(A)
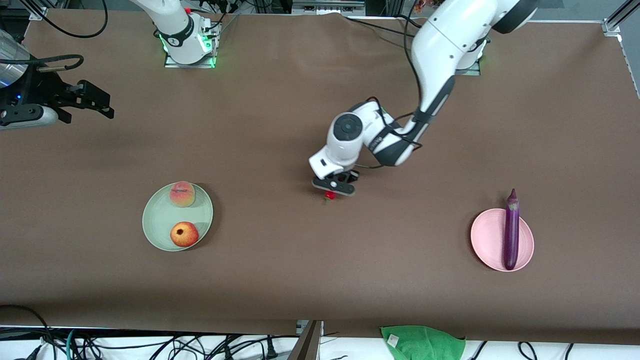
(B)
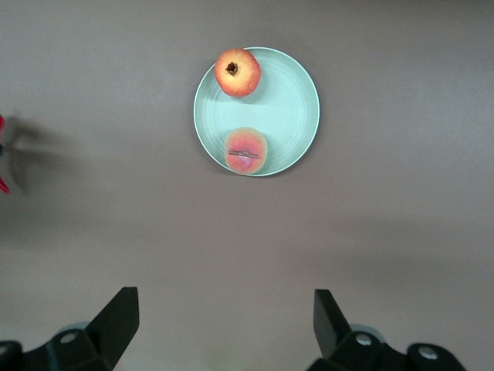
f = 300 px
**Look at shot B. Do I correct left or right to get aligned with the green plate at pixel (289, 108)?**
Right

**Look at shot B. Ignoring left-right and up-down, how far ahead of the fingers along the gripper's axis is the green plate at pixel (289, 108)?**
40.3 cm

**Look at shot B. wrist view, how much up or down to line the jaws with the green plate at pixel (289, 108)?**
Up: 15.7 cm

